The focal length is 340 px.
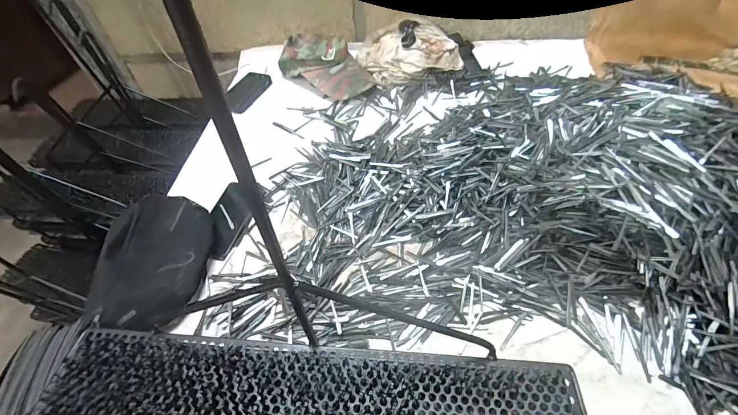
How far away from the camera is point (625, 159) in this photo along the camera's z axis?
0.533 meters

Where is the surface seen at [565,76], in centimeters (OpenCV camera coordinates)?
(52.1, -34.7, 89.3)

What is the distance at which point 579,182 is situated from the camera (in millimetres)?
531

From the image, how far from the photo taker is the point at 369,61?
0.977m

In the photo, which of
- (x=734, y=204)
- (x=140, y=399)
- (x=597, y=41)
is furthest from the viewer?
(x=597, y=41)

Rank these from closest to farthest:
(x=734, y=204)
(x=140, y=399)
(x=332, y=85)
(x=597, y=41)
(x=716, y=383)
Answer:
(x=140, y=399)
(x=716, y=383)
(x=734, y=204)
(x=332, y=85)
(x=597, y=41)

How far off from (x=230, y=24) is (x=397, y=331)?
44.96 inches

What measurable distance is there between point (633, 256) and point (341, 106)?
2.263 ft

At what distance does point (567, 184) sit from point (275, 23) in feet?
3.332

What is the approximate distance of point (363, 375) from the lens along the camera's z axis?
393mm

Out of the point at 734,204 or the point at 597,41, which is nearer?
the point at 734,204

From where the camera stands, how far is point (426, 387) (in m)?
0.384

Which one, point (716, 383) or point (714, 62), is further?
point (714, 62)

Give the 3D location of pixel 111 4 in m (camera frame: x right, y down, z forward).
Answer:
(-0.803, -0.633, 1.052)

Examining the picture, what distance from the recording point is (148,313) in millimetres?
488

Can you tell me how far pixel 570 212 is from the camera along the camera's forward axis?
52.7 centimetres

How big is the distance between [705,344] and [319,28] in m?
1.162

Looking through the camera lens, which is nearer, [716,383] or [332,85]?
[716,383]

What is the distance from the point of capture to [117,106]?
1.183 metres

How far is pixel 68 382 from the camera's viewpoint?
389 millimetres

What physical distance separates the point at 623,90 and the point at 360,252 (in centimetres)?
57.3

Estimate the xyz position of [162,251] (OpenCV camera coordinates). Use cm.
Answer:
(-32.9, 7.1, 53.8)

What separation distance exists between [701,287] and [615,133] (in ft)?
0.847
